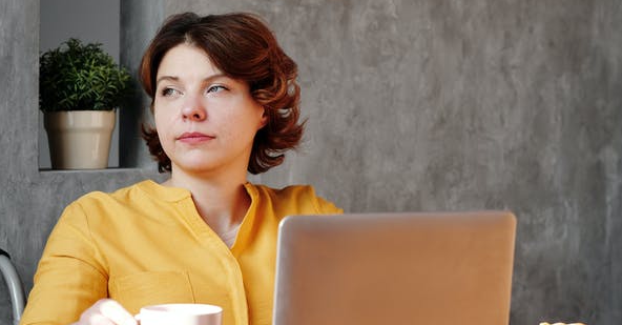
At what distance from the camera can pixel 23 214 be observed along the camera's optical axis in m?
2.72

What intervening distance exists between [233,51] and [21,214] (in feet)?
2.57

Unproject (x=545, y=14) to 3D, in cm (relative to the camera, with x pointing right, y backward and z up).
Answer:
(64, -362, 40)

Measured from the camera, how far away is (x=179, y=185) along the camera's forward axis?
7.16 ft

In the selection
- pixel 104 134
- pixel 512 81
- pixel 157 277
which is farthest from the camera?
pixel 512 81

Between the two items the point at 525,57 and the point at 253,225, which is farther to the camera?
the point at 525,57

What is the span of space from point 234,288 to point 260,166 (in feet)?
1.24

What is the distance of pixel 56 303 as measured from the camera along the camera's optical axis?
196cm

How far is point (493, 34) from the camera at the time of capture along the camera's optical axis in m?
3.51

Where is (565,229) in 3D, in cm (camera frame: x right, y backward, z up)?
(70, -368, -18)

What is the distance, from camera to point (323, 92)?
3.20 metres

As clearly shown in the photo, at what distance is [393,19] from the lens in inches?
131

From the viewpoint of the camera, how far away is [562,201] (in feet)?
12.0

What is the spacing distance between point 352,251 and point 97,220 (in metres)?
0.72

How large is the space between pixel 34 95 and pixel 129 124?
1.00ft

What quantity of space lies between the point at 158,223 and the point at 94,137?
760 mm

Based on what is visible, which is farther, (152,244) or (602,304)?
(602,304)

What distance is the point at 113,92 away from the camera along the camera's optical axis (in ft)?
9.36

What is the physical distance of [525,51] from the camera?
11.7 ft

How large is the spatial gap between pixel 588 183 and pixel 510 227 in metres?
2.14

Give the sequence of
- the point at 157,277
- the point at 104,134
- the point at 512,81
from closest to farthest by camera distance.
the point at 157,277
the point at 104,134
the point at 512,81

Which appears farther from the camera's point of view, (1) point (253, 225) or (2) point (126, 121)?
(2) point (126, 121)

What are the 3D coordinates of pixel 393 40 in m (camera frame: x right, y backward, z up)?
(0.21, -3.32, 0.30)
